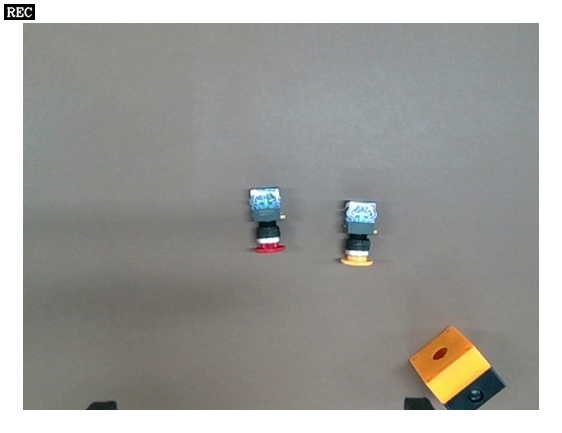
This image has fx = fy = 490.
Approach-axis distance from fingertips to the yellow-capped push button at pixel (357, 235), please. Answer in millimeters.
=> ~425 mm.
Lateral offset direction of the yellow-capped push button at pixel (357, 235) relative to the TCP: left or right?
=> Right.
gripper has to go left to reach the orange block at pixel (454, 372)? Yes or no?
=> No.
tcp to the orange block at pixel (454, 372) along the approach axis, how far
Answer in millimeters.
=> ~373 mm.
